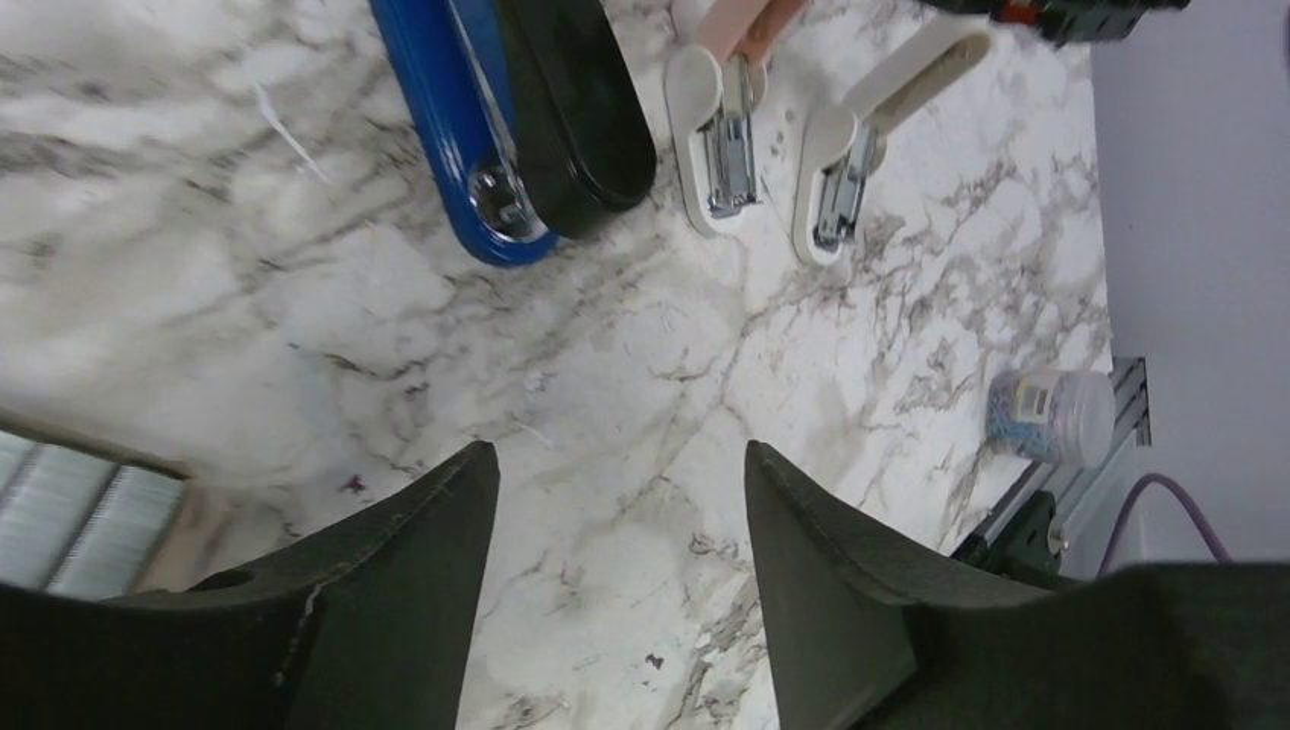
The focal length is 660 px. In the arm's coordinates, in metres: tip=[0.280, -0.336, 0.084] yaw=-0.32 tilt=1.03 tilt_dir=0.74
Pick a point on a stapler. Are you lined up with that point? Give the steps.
Stapler: pixel (513, 75)
Where the gripper would land if lowered straight down: (482, 429)
Error right in the image ≈ -0.018 m (measured in the arm's xy plane; from this camera angle, the point appears right of the landing spot)
Error up in the image ≈ 0.086 m
Image right, in the arm's axes = (cos(yaw), sin(yaw)) = (cos(-0.32), sin(-0.32)) = (0.949, -0.315)
Image up, in the arm's axes = (-sin(yaw), cos(yaw)) = (0.315, 0.949)
Move = error right · image right + error up · image up = -0.018 · (0.949, -0.315) + 0.086 · (0.315, 0.949) = (0.010, 0.087) m
Target = tip + move = (0.280, -0.336) + (0.010, 0.087) = (0.290, -0.249) m
Distance to move = √(0.010² + 0.087²) = 0.088 m
Lined up (within 0.02 m)? 0.088 ≥ 0.02, so no
